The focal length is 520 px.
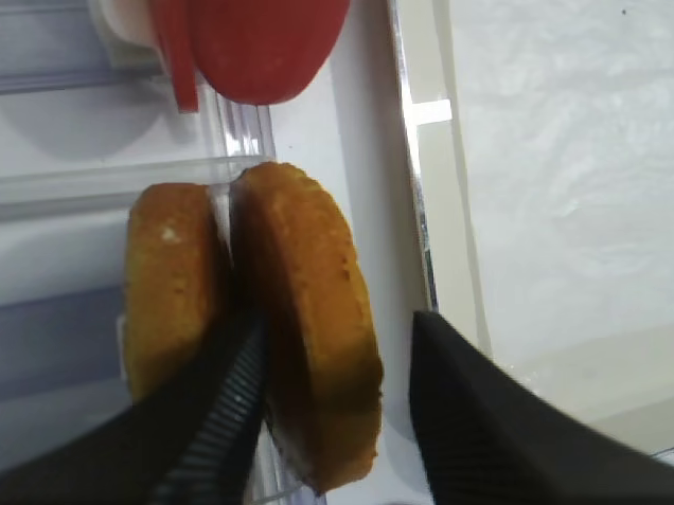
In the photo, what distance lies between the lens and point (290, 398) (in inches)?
4.71

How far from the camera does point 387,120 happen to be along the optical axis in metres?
0.224

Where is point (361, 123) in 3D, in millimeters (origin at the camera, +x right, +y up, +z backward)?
(11, 56, -221)

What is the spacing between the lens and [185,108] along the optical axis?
0.532 feet

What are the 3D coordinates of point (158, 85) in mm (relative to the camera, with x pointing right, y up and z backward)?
(-70, 65, -201)

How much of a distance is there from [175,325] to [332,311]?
3.2 centimetres

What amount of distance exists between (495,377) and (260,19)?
0.393 feet

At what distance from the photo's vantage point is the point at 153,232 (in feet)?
0.373

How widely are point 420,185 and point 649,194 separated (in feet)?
0.400

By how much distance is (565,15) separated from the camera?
0.784 feet

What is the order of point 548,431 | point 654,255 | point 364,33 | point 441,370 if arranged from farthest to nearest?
point 654,255, point 364,33, point 441,370, point 548,431

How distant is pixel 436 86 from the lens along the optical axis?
22.5 cm

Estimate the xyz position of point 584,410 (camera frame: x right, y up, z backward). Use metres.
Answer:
(0.119, -0.076, -0.255)

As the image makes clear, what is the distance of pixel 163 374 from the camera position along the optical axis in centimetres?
10.6

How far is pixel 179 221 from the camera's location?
11.7 centimetres

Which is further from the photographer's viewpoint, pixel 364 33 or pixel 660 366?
pixel 660 366

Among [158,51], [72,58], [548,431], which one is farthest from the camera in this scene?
[72,58]

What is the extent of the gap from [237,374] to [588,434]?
0.056 m

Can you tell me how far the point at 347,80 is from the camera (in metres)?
0.219

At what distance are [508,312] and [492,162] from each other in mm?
70

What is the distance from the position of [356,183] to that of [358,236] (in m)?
0.023

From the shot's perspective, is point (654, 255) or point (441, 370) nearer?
point (441, 370)

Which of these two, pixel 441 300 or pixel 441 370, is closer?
pixel 441 370
